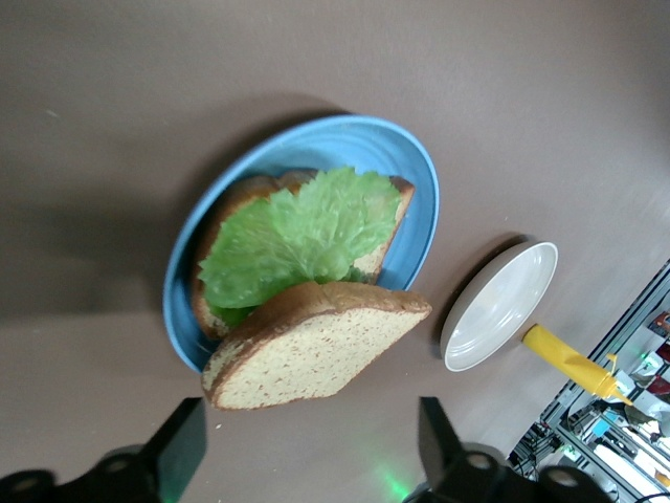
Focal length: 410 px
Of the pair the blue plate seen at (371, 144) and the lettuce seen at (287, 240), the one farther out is the blue plate.
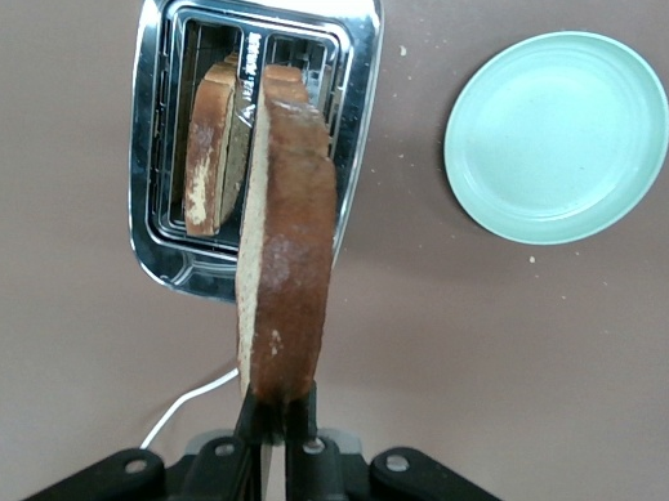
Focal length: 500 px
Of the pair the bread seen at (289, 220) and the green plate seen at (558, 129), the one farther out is the green plate.
